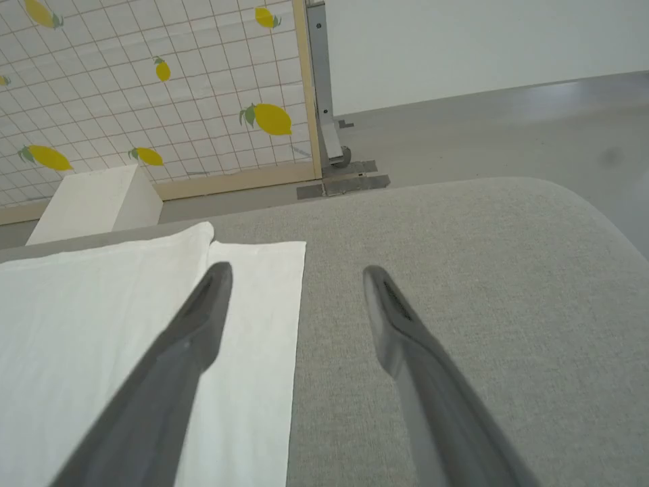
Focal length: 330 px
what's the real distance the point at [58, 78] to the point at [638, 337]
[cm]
98.9

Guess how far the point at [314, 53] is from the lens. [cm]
82.8

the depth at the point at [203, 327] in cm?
8.2

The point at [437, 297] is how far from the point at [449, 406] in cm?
23.6

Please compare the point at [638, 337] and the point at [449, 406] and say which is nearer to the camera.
point at [449, 406]

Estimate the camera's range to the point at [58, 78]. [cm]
64.0

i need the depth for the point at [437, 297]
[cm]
29.2

